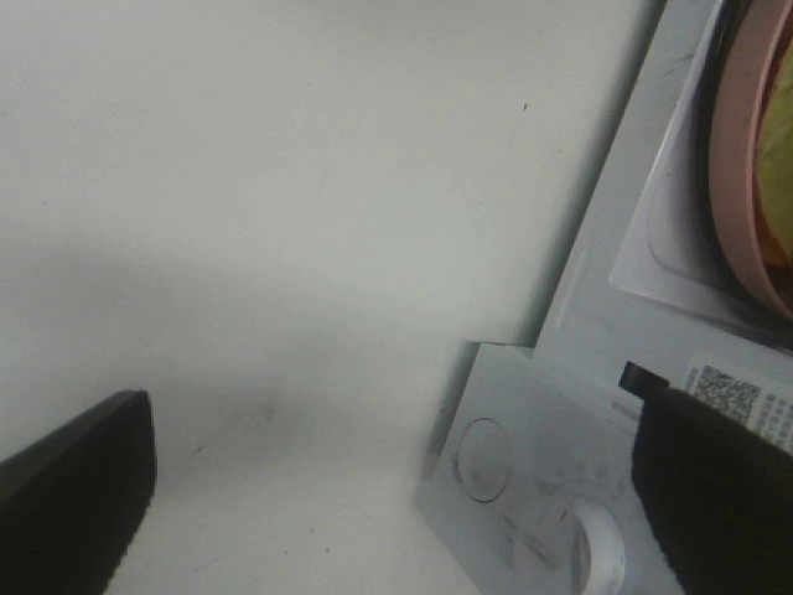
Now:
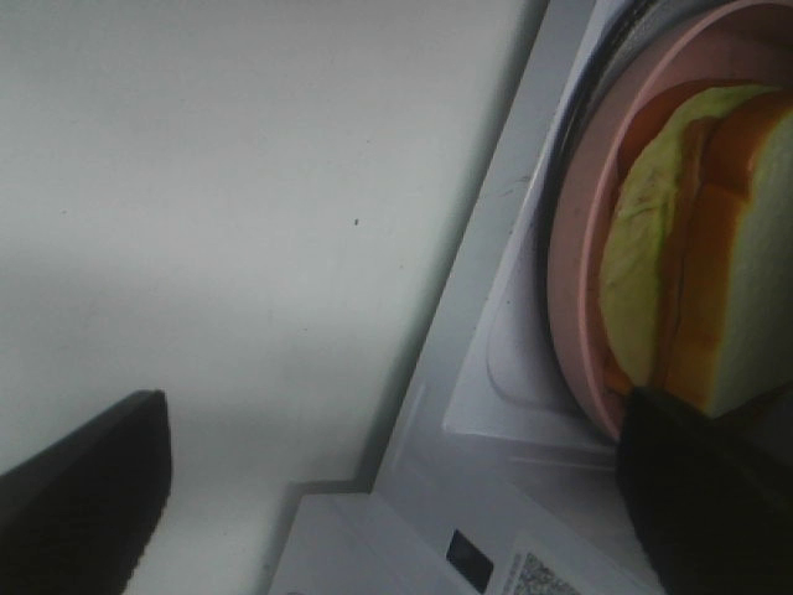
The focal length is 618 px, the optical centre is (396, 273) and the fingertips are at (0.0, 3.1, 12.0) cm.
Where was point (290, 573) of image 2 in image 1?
[472, 405]
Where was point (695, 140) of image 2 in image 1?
out of view
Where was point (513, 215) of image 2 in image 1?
[675, 91]
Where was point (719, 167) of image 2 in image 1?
out of view
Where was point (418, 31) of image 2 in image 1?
out of view
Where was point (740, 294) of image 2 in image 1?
out of view
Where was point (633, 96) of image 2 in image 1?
out of view
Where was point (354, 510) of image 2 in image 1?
[526, 358]
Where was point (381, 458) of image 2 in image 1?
[540, 324]
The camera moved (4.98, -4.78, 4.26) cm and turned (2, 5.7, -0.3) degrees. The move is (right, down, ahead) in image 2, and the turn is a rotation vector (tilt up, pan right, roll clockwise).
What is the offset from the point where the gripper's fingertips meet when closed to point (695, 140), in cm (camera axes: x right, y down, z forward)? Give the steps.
Same point in image 1: out of view, so can't triangulate
Depth ≈ 24.5 cm
Right of the camera ≈ 11.7 cm
Down from the camera ≈ -5.2 cm
Offset = (right, down, depth) - fingertips = (11.7, -5.2, 24.5) - (0.0, 3.1, 12.0) = (11.7, -8.3, 12.5) cm
If I closed now, would that point be between the fingertips? no
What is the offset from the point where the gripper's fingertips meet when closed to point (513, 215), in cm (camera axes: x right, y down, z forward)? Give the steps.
Same point in image 1: (675, 91)
Lens distortion: small
Without the rotation = (675, 91) rotated by (-2, -5.7, 0.3) degrees = (603, 122)
Parallax in y = 122 - 215 = -93 px
Pixels from centre = 122 - 273 = -151 px
Depth = (focal length · move down - pixels from centre · move ahead) / parallax = (618 · (-4.78) - (-151) · 4.26) / (-93) = (-2954.04 - (-643.26)) / (-93) = -2310.78 / (-93) = 24.8 cm
Right of the camera = (x - centre x) · depth / focal length = (513 - 396) · 24.8 / 618 = 4.7 cm
Down from the camera = (y - centre y) · depth / focal length = (215 - 273) · 24.8 / 618 = -2.3 cm
Offset = (right, down, depth) - fingertips = (4.7, -2.3, 24.8) - (0.0, 3.1, 12.0) = (4.7, -5.4, 12.8) cm
If I closed now, would that point be between the fingertips? no
